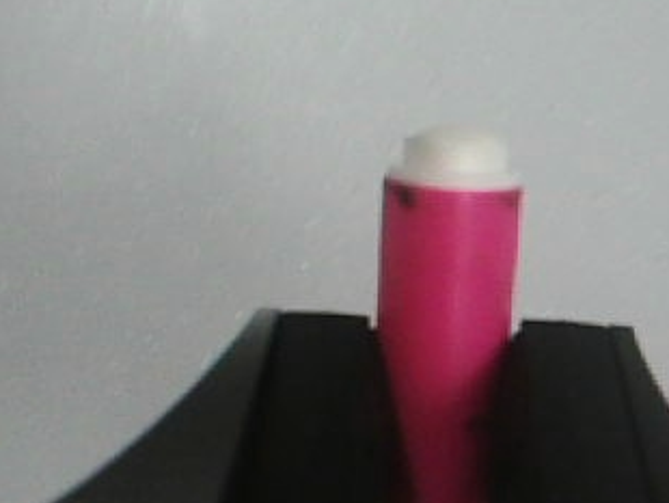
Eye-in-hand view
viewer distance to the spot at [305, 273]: 23 cm
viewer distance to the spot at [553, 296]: 22 cm
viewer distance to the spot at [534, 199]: 22 cm
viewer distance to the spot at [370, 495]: 9 cm
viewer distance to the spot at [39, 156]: 24 cm
